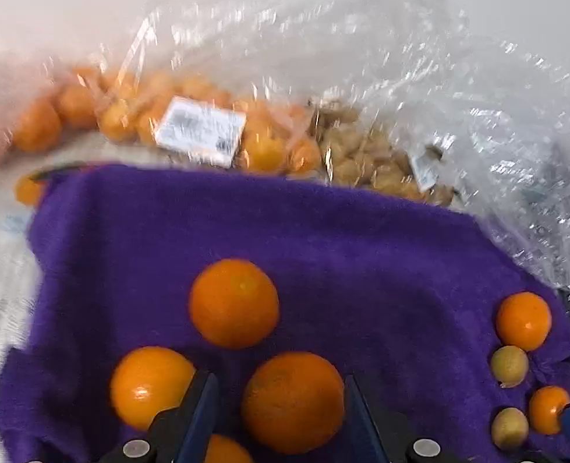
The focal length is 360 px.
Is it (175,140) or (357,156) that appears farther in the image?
(357,156)

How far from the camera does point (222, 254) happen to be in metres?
0.192

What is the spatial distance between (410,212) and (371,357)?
4.03 inches

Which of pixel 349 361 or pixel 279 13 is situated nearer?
pixel 349 361

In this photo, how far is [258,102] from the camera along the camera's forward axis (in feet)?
0.835

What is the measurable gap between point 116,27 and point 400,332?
12.43 inches

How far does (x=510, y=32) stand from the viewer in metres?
0.314

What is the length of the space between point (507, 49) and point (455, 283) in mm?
188

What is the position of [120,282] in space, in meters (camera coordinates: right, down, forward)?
(-0.080, 0.023, 0.160)

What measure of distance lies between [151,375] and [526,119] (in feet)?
1.027

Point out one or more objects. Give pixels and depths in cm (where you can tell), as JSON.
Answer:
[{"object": "mandarin", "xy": [292, 402], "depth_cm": 12.3}, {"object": "purple towel", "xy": [262, 257]}]

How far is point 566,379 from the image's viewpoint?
0.190 metres

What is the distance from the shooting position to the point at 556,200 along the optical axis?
0.255m

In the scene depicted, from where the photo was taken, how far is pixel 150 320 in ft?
0.513

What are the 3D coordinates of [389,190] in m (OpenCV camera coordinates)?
(0.078, -0.032, 0.259)

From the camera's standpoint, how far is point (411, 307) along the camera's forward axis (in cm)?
21.0

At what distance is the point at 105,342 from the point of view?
0.139 metres

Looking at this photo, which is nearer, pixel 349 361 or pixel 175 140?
pixel 349 361
